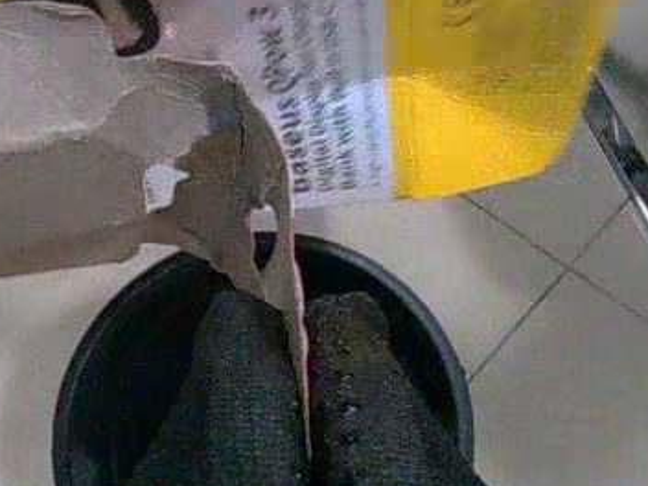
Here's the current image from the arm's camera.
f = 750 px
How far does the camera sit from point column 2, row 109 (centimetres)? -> 8.2 cm
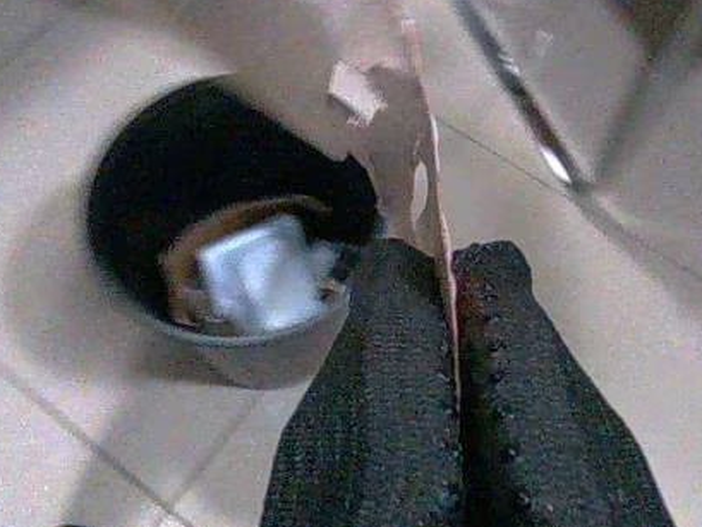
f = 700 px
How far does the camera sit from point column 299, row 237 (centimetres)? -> 75.8 cm
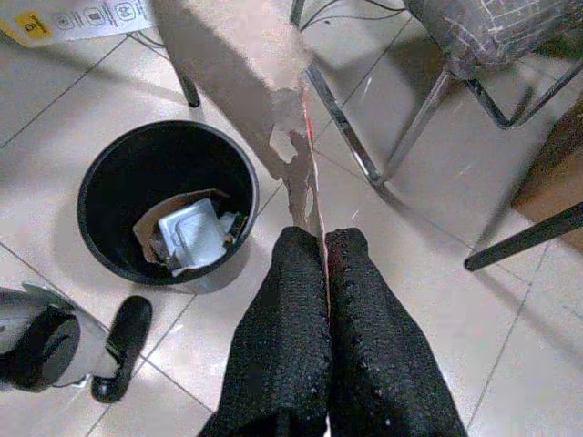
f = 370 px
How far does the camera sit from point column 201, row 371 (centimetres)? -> 68.1 cm
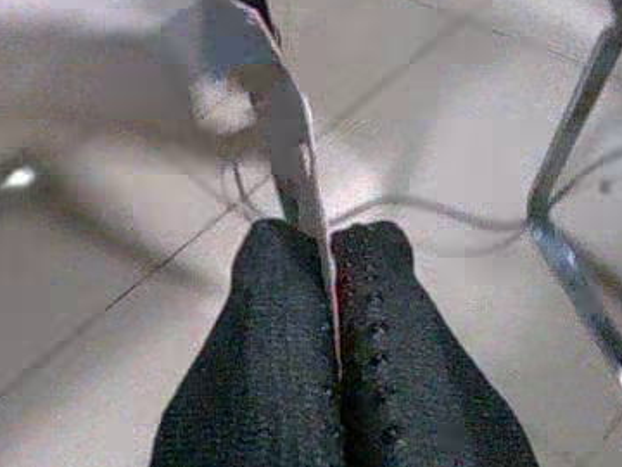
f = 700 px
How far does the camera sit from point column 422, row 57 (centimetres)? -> 112.6 cm
